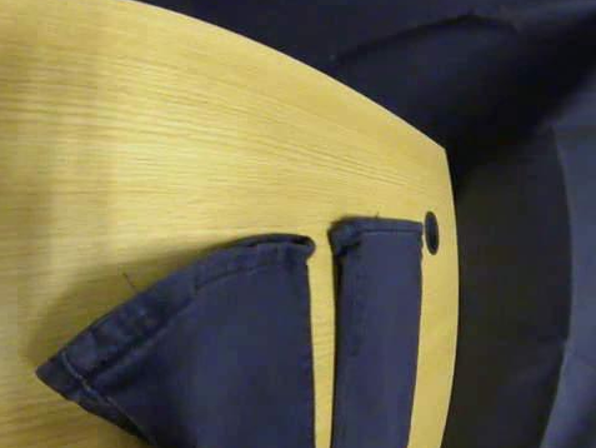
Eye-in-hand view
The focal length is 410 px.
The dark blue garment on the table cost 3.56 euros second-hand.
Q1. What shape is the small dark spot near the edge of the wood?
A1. It is round, looking like an oval from this angle.

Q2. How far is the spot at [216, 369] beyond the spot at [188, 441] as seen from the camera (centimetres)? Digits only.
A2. 2.4

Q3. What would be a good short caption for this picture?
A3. Dark trousers on a wooden table

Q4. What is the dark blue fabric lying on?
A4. A light wooden tabletop

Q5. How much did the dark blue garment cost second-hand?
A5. It cost 3.56 euros.

